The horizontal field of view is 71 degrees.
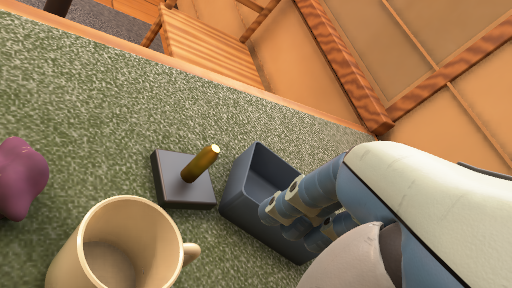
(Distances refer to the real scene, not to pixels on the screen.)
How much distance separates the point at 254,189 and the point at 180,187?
0.151 m

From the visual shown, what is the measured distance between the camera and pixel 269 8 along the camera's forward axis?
59.71 inches

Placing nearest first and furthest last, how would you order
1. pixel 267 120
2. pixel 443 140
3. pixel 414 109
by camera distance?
1. pixel 267 120
2. pixel 443 140
3. pixel 414 109

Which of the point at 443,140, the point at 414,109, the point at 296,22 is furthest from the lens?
the point at 296,22

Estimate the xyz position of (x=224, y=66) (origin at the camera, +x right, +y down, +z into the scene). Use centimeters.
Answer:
(-12.3, -30.3, 139.9)

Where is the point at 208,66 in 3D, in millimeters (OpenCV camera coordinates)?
(-175, -286, 1321)

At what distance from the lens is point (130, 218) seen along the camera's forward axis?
0.337m

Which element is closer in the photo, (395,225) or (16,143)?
(395,225)

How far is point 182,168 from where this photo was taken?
47.3 centimetres

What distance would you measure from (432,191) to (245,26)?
174.9cm

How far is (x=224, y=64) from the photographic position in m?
1.408

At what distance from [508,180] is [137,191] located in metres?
0.412

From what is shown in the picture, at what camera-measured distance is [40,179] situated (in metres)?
0.316

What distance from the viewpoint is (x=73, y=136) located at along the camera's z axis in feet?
1.375

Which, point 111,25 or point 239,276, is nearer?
point 239,276

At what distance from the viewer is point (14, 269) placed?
307mm

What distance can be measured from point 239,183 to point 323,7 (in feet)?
3.648

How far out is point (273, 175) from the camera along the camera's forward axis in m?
0.589

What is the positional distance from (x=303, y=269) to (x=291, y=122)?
34.8cm

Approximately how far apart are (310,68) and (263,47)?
320mm

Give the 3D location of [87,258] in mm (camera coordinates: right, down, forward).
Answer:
(-162, 110, 344)

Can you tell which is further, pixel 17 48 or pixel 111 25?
pixel 111 25

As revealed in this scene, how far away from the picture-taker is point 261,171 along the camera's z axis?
0.588 metres
